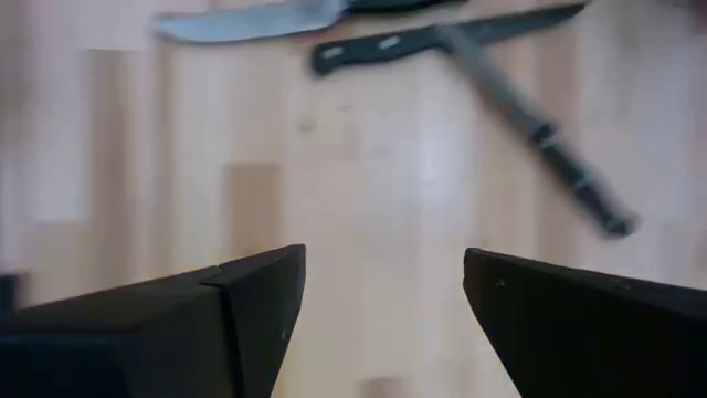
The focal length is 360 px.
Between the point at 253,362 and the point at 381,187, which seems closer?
the point at 253,362

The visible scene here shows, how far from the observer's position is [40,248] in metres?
0.225

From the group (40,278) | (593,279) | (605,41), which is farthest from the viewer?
(605,41)

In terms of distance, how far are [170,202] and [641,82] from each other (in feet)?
1.171

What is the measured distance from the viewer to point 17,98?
225 mm

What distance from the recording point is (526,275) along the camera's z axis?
0.078 m

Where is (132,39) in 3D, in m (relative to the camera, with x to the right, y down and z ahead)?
(-0.147, -0.107, 0.234)

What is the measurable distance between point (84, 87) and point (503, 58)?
0.288 metres

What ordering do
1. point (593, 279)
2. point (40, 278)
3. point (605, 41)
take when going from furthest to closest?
point (605, 41), point (40, 278), point (593, 279)

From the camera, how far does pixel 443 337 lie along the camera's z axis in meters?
0.254

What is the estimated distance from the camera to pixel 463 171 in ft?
0.844

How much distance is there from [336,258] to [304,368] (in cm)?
7.8

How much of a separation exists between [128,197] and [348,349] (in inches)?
7.02

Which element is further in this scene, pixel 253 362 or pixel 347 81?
pixel 347 81

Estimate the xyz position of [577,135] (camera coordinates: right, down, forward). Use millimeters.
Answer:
(168, -49, 267)

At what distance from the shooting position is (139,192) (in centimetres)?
23.3

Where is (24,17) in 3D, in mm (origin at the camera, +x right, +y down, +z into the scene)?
(-210, -117, 227)

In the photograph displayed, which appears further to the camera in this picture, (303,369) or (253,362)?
(303,369)

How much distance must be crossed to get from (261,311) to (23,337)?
0.042 m

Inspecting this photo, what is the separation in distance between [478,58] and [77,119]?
27.6cm

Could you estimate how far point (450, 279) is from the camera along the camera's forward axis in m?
0.255

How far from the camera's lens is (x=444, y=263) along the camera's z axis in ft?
0.836

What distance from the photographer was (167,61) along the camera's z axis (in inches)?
9.31
